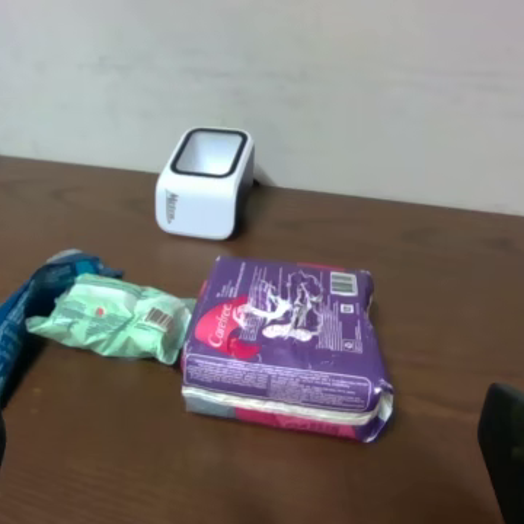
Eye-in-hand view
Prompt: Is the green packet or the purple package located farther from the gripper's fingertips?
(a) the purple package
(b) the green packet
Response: b

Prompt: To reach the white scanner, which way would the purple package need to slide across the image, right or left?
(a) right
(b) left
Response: b

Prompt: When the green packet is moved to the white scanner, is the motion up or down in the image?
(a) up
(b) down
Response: a

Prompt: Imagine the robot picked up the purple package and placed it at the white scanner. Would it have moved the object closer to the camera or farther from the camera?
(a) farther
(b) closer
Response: a

